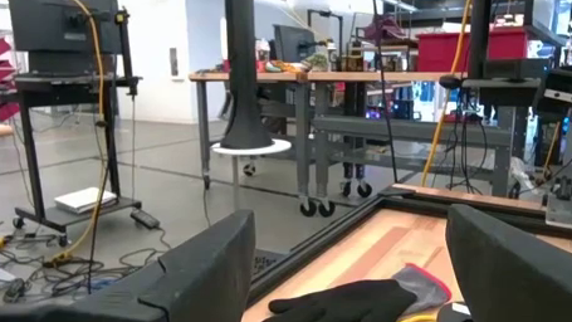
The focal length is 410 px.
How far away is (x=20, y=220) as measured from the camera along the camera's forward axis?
8.924ft

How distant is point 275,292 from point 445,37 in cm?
184.3

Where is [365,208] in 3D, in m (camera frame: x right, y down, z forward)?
(0.147, 0.087, 0.744)

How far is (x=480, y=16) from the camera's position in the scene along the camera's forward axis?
1007 millimetres

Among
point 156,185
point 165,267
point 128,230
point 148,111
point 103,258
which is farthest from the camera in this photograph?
point 148,111

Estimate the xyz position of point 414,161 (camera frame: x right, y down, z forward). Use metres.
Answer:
(0.790, 0.004, 2.456)

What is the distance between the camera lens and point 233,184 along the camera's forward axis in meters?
3.375

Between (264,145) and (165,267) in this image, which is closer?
(165,267)

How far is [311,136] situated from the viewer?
2.825m

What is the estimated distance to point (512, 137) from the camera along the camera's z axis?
78.96 inches

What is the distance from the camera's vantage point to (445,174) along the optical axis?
229.2 centimetres

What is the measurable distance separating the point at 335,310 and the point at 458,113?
2.769 ft

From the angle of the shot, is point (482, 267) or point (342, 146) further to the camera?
point (342, 146)

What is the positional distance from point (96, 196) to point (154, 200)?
508 mm

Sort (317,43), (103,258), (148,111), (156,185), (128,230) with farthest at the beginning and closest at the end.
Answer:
(148,111), (317,43), (156,185), (128,230), (103,258)

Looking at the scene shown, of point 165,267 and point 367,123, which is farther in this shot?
point 367,123

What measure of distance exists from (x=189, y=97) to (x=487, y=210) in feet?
18.481

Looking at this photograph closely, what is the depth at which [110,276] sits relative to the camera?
2.090 meters

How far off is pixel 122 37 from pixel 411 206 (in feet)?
7.478

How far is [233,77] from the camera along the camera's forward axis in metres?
1.965

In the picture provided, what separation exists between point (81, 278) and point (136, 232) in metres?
0.563

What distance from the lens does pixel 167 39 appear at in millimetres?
5890

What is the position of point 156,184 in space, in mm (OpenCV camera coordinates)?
(-1123, 202, 3635)
